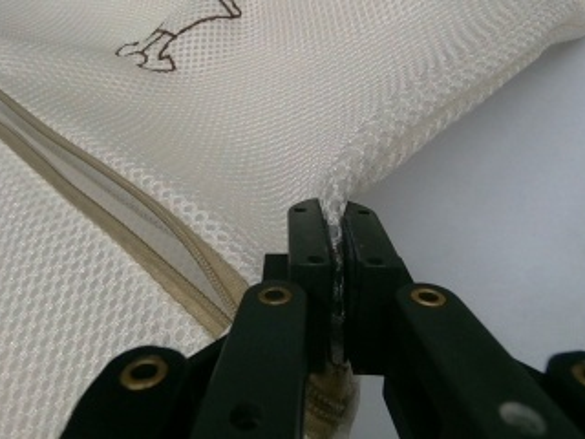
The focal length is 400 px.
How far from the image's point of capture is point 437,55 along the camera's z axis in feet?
0.557

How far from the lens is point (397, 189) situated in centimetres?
17.1

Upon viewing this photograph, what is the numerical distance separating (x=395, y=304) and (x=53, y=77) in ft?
0.618

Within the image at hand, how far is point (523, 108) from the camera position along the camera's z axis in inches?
7.37

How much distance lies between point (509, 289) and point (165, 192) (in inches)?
4.91

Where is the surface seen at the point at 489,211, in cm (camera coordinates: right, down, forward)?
(8.0, -0.3, 16.2)

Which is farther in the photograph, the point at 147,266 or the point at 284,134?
the point at 284,134

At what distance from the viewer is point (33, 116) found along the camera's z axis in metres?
0.163

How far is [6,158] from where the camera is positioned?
0.159 metres

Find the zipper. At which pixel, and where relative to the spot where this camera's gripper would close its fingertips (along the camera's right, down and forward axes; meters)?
[72, 183], offset (-0.090, -0.019, 0.032)

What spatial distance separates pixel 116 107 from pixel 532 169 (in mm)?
186

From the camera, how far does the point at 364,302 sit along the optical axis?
7.6 cm

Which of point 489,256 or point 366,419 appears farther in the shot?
point 489,256

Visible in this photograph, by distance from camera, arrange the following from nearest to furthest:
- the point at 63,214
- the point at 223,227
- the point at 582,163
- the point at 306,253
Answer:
the point at 306,253, the point at 223,227, the point at 63,214, the point at 582,163

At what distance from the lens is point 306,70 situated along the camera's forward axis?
0.649 ft

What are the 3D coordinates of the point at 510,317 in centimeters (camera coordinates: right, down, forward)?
(7.7, 3.5, 13.9)

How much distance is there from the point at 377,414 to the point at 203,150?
0.399 ft

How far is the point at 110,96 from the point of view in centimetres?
18.4
